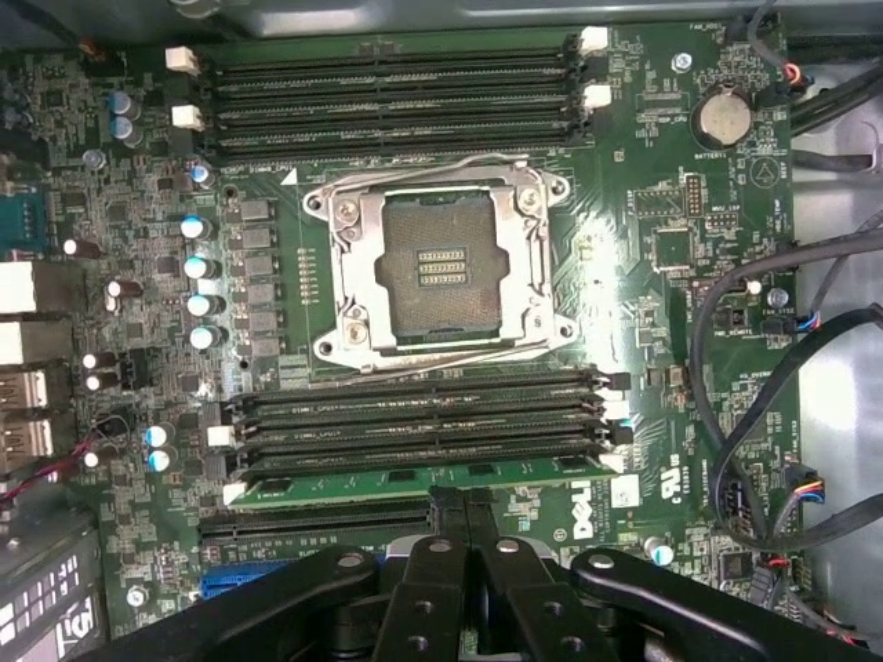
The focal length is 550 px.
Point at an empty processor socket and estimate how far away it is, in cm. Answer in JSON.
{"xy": [439, 259], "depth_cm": 20.9}
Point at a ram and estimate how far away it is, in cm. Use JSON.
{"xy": [359, 483], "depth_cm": 19.6}
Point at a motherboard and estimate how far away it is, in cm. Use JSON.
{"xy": [664, 178], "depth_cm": 21.4}
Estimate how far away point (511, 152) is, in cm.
20.8
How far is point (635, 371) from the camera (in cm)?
21.8
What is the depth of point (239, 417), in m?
0.20
